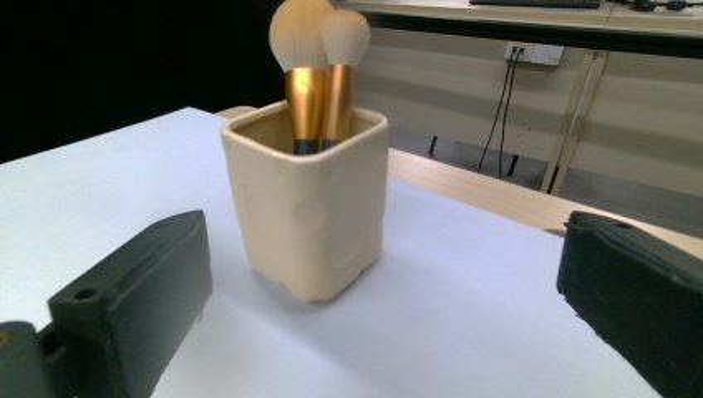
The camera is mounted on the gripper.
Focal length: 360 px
Prompt: camera to the surface at (479, 198) distance pls
Response: Looks like 380 mm.

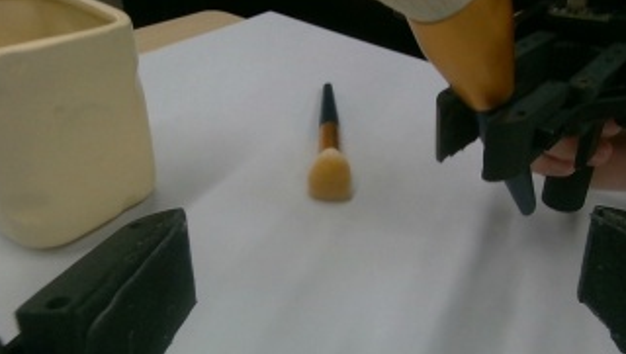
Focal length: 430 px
Prompt: camera to the surface at (335, 218) distance pls
Response: Looks like 278 mm.

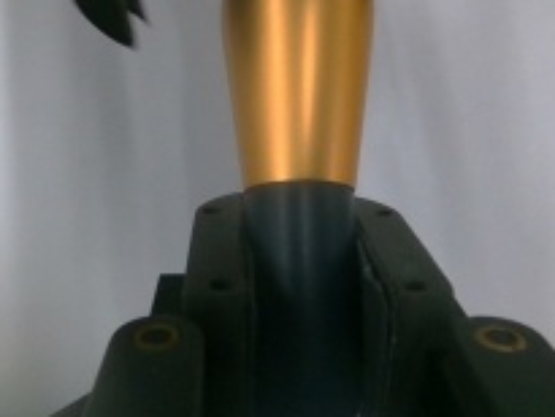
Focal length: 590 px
Prompt: camera to the surface at (266, 393) distance pls
Response: Looks like 76 mm.

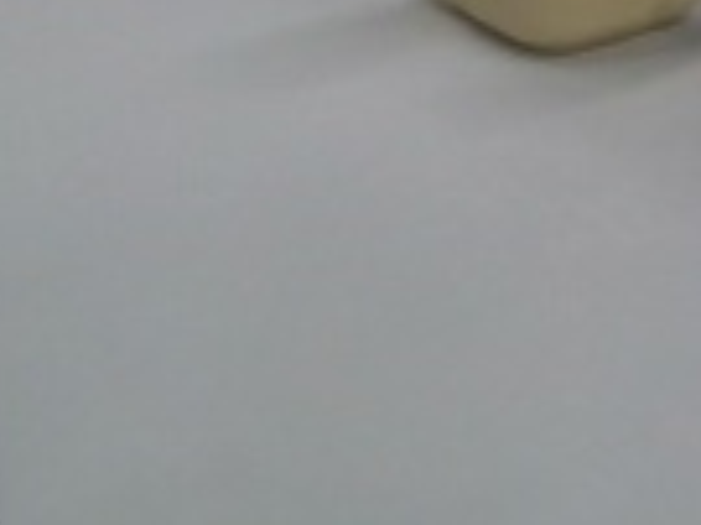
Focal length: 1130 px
Prompt: camera to the surface at (573, 111) distance pls
Response: Looks like 336 mm.

